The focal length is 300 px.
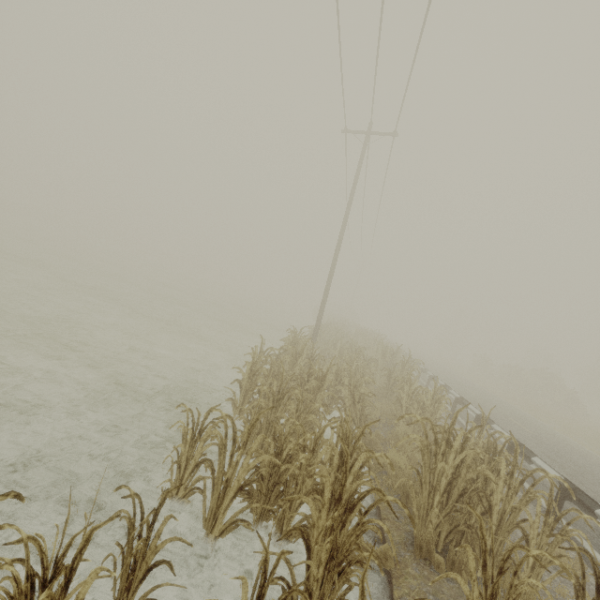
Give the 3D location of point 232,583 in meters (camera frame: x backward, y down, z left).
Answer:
(-3.30, 3.12, 0.74)

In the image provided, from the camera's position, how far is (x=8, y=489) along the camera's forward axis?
354 cm

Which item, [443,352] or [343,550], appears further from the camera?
[443,352]

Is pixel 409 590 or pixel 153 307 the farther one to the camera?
pixel 153 307

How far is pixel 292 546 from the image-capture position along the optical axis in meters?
4.04

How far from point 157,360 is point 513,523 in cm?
877

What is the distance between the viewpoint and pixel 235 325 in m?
18.6

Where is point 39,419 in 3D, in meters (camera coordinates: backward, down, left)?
(-4.89, 1.95, 4.24)

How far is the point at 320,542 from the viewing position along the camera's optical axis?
2.85m

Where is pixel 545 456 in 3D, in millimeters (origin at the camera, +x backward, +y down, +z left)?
(-10000, 5203, -8172)

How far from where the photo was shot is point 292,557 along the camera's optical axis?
12.7ft

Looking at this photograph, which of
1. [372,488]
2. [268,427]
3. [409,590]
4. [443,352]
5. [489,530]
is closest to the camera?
[372,488]

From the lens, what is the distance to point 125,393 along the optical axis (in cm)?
655

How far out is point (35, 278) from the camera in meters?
14.3

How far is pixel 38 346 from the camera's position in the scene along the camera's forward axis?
745cm

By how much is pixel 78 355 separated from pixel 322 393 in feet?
20.5

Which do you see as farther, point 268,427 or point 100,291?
point 100,291

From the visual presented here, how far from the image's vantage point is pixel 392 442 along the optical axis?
6867mm

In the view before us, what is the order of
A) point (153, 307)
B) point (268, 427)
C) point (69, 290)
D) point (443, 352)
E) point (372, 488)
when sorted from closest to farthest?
point (372, 488), point (268, 427), point (69, 290), point (153, 307), point (443, 352)

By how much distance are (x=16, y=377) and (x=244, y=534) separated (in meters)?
5.39
